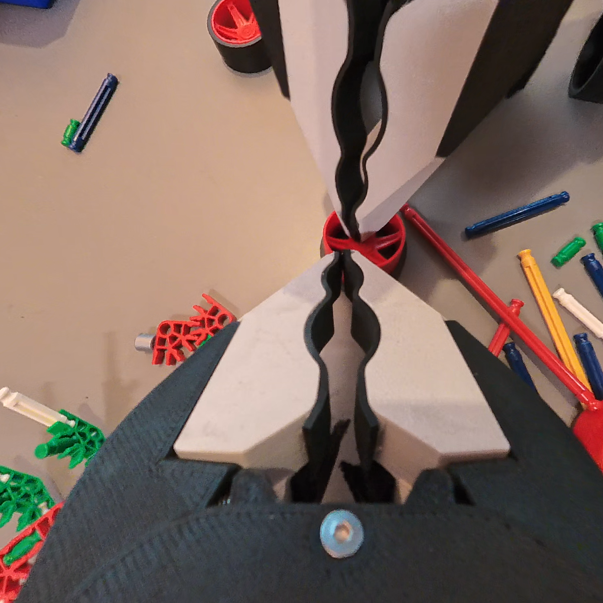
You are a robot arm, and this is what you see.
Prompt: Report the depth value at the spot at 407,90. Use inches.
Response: 3.7 in

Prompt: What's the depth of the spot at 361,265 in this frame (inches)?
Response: 4.6 in

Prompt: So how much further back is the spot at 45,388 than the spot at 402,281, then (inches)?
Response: 1.4 in

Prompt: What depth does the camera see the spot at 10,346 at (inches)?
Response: 8.8 in

